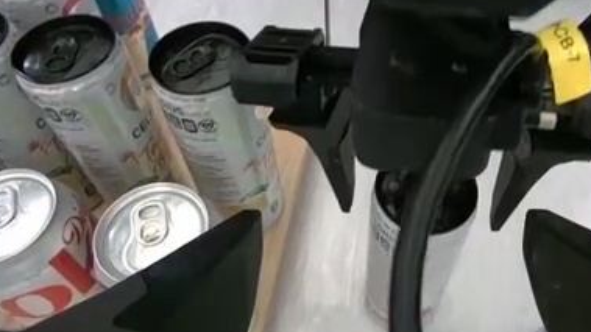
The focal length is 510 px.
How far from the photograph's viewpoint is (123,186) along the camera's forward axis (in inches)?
13.29

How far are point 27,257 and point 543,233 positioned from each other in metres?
0.235

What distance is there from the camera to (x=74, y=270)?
26.9 centimetres

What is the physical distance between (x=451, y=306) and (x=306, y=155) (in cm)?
16.5

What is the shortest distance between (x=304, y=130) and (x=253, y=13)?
0.411 m

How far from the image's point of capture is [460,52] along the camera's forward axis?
0.151 metres

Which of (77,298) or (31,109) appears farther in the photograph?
(31,109)

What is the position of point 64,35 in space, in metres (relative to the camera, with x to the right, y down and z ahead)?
(-0.124, -0.071, 0.282)

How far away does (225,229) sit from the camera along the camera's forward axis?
95mm

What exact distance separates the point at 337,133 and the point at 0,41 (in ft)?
0.644

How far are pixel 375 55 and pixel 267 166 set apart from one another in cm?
17.3

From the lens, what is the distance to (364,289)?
0.393 metres

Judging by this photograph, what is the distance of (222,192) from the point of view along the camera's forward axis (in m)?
0.322

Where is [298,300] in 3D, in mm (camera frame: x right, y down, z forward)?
(3, 102, 393)

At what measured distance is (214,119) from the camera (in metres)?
0.266

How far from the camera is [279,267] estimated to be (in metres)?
0.370

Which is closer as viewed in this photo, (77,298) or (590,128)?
(590,128)

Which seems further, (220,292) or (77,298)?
(77,298)

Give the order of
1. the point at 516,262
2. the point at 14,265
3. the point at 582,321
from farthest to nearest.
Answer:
the point at 516,262 > the point at 14,265 > the point at 582,321

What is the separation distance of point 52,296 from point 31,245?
3.5cm

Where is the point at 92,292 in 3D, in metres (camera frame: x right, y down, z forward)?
(-0.108, 0.067, 0.285)

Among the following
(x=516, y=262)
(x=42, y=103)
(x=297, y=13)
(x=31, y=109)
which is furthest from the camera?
(x=297, y=13)

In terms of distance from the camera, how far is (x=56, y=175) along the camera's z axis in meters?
0.356
